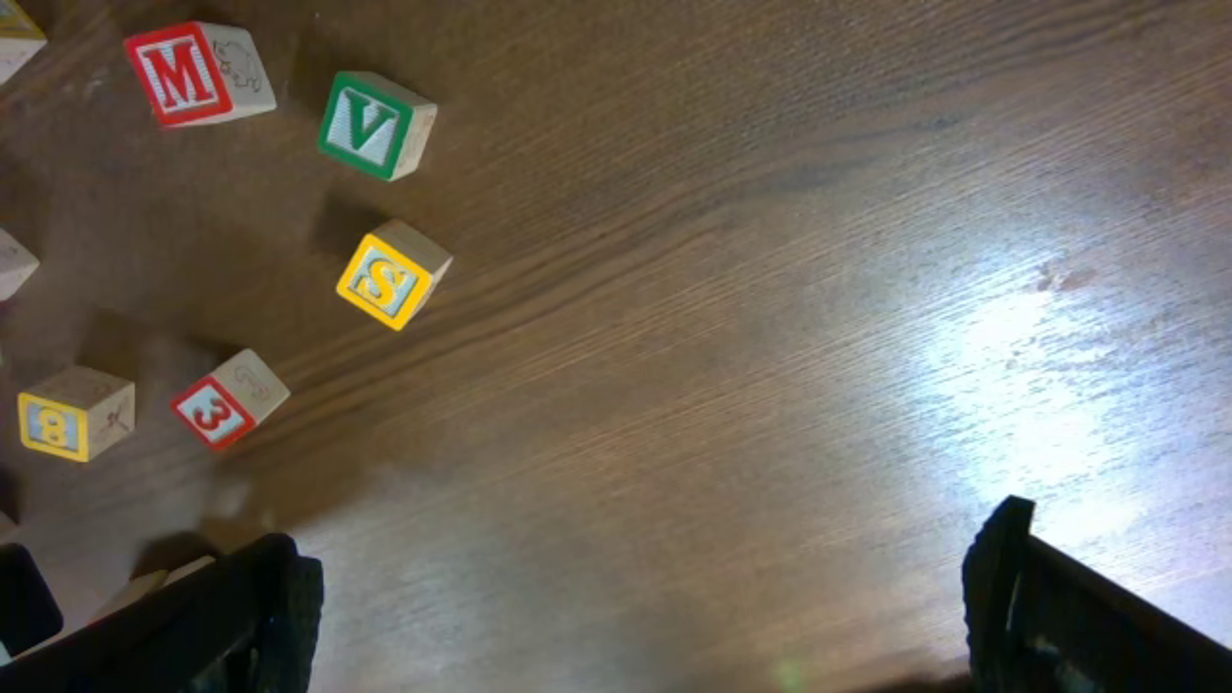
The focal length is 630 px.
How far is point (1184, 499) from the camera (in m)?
0.316
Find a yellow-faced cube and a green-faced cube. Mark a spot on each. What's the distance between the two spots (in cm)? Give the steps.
Yellow-faced cube: pixel (399, 262), depth ~ 24.8 cm
Green-faced cube: pixel (378, 116), depth ~ 22.6 cm
Difference in the image plane ~ 5.0 cm
Depth difference = 24.8 - 22.6 = 2.2 cm
Straight-line distance = sqrt(difference in the image plane**2 + depth difference**2) = sqrt(5.0**2 + 2.2**2) = 5.5 cm
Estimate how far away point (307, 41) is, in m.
0.244
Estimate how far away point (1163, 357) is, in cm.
28.5
